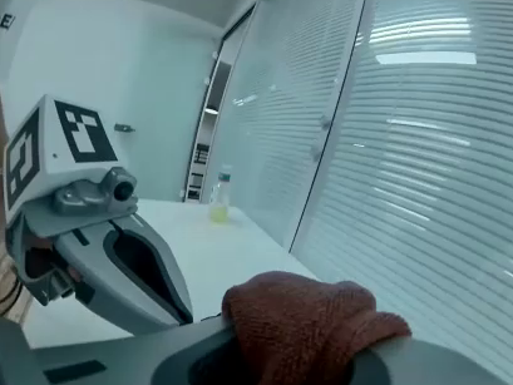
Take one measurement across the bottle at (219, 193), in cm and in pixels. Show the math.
Actual span ≈ 18.4 cm
Edges: (217, 222), (222, 167)
Apparent span = √((222 - 217)² + (222 - 167)²) = 55 px
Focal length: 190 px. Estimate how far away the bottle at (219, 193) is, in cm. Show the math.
Depth = focal length · actual span / apparent span = 190 · 18.4 / 55 = 63.6 cm
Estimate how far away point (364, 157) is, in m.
0.41
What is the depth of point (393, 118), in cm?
35.1
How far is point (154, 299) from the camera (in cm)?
11.2
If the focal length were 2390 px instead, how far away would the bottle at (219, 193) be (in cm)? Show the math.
Depth = focal length · actual span / apparent span = 2390 · 18.4 / 55 = 799.6 cm
